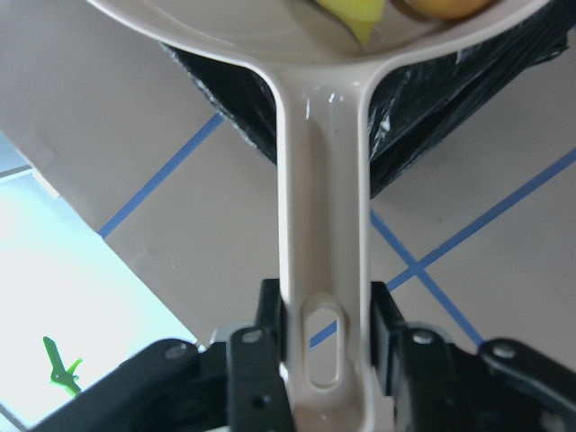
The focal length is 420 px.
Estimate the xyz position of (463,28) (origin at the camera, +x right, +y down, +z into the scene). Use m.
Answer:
(0.062, -0.068, 0.151)

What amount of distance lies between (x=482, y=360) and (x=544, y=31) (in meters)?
0.280

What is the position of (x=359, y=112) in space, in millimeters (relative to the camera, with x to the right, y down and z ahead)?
(23, -35, 142)

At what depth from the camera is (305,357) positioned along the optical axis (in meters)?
0.145

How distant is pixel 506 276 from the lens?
1.308 feet

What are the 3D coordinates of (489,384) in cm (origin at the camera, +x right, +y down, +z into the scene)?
(4.8, 4.2, 10.2)

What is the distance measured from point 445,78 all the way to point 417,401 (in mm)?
243

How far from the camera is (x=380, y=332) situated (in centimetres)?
12.7

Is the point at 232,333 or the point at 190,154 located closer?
the point at 232,333

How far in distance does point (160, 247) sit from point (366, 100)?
1.157 feet

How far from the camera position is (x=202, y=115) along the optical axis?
412 mm

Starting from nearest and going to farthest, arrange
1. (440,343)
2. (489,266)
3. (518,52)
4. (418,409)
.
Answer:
(418,409), (440,343), (518,52), (489,266)

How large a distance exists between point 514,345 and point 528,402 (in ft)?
0.046

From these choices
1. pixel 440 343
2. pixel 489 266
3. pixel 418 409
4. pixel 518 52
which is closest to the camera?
pixel 418 409

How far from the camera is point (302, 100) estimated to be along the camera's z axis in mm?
144

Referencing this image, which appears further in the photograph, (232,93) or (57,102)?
(57,102)

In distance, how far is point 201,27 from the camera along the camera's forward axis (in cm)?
16.2

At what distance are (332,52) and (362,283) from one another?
87 mm

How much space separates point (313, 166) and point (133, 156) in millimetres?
332

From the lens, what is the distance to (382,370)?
0.411 feet

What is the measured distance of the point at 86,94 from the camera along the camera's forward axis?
425 millimetres

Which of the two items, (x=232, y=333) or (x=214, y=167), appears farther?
(x=214, y=167)

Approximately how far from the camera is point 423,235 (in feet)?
1.315
